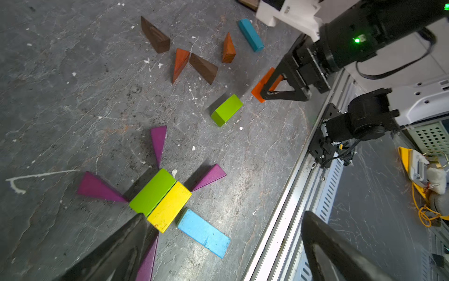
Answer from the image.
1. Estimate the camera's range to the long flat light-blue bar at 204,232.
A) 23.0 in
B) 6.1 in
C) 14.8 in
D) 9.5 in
D
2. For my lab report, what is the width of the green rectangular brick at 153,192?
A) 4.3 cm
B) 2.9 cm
B
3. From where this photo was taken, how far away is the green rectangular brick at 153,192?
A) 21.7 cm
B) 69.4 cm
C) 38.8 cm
A
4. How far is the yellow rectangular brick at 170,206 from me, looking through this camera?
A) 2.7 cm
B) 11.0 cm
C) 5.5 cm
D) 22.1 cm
D
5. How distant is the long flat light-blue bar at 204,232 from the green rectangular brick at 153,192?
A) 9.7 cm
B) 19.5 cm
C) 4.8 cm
A
